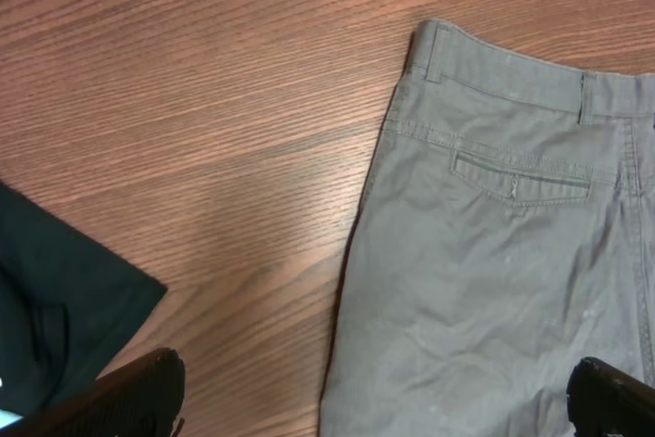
Where is the waistband at [457, 57] left-right relative to the gripper fingers, and how far? Report lengths in mm. Roughly is fine. Write numbers in words.
=> Right: sixty-nine millimetres
Would the hand remain short of the cloth at [566, 237] following a 300 millimetres forward move along its axis?
=> No
How far does the hand have to reach forward to get level with the waistband at [457, 57]? Report lengths in mm. Roughly is fine. Write numbers in words.
=> Three hundred seventeen millimetres
Am I, at my fingertips, closer than 200 millimetres to the welt pocket at [526, 187]?
=> No
In the image seen by the wrist camera, must the arm shift upward or downward to aim at the waistband at [457, 57]?
=> Up
